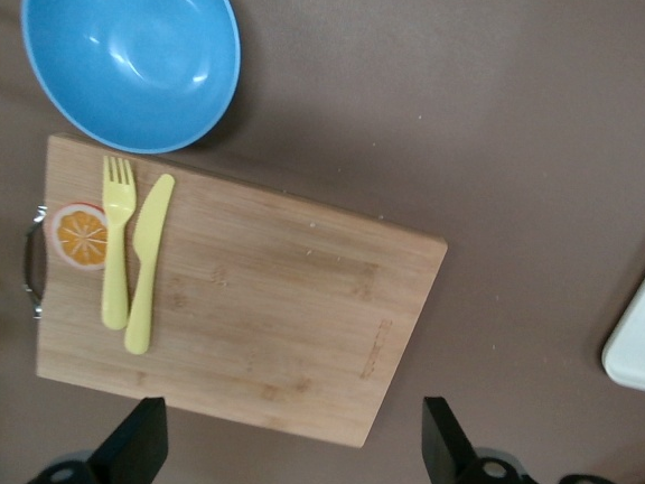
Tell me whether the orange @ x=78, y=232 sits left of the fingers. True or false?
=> True.
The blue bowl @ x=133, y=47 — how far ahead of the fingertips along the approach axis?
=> 16.1 centimeters or so.
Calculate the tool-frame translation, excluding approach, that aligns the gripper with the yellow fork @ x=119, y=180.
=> It's 15.0 centimeters left and 9.5 centimeters up.
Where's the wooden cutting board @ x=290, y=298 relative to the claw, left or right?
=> Left, that's it.
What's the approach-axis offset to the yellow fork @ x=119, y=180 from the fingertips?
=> 18.4 centimeters from the fingertips.
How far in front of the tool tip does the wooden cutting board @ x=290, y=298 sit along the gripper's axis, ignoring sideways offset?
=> Looks like 21.9 centimeters.
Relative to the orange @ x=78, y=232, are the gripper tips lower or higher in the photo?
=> The gripper tips are lower in the photo.
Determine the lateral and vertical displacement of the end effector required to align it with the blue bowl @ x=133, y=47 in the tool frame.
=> Move 12.5 centimeters left and 18.8 centimeters up.
